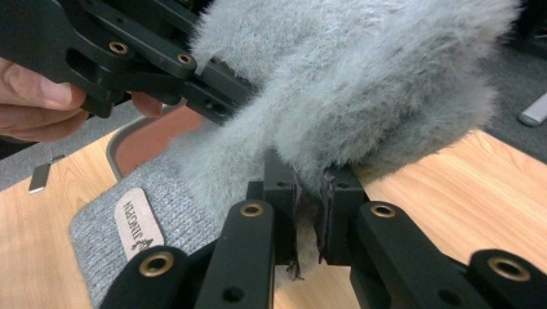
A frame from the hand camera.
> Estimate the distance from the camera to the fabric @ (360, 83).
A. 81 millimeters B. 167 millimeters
A.
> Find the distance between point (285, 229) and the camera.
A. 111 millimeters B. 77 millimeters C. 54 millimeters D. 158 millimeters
B.
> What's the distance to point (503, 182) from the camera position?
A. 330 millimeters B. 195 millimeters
A.
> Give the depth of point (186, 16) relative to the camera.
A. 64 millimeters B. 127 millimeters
B.
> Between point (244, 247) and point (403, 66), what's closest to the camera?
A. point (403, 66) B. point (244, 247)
B.
